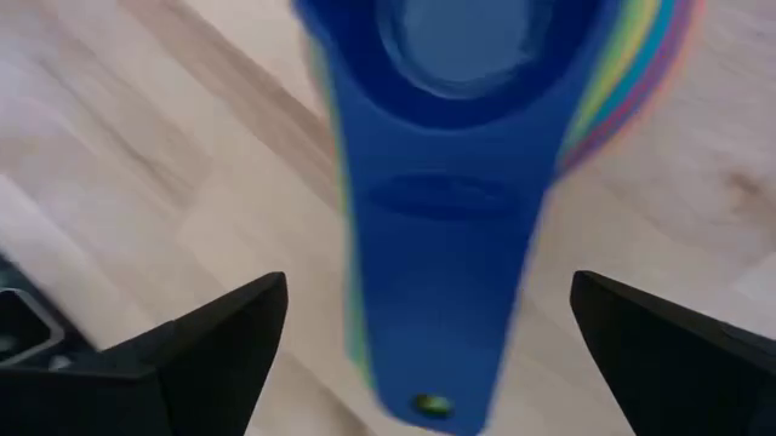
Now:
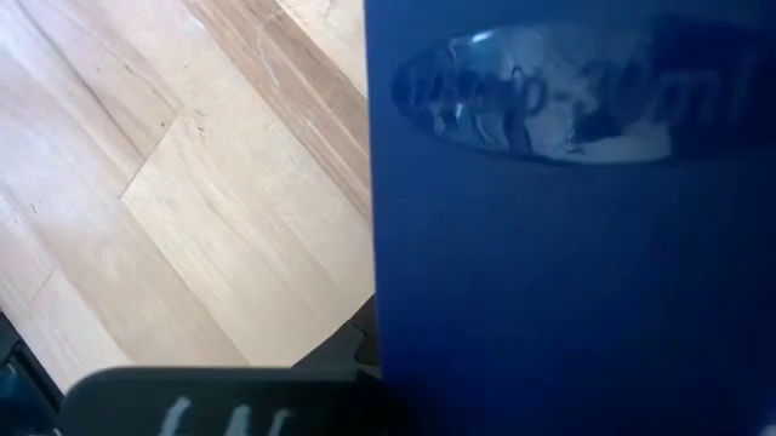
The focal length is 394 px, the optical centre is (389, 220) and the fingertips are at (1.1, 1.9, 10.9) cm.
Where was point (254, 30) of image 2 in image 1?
[262, 103]
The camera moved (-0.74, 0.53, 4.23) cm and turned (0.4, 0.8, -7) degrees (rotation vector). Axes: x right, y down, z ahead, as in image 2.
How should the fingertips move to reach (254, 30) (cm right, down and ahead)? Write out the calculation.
Match in image 1: (262, 103)
Lens distortion: small
Without the rotation = (262, 103) rotated by (-0.4, -0.8, 7) degrees = (271, 91)
Shift in y = 91 − 30 = 61 px
Pixels from centre = 91 − 220 = -129 px
Depth = (focal length × move down − pixels from centre × move ahead) / shift = (394 × 0.53 − (-129) × 4.23) / 61 = (208.82 − (-545.67)) / 61 = 754.49 / 61 = 12.4 cm
Right of the camera = (x − centre x) × depth / focal length = (254 − 389) × 12.4 / 394 = -4.2 cm
Down from the camera = (y − centre y) × depth / focal length = (30 − 220) × 12.4 / 394 = -6.0 cm
Offset = (right, down, depth) − fingertips = (-4.2, -6.0, 12.4) − (1.1, 1.9, 10.9) = (-5.3, -7.9, 1.5) cm
Between the fingers? no
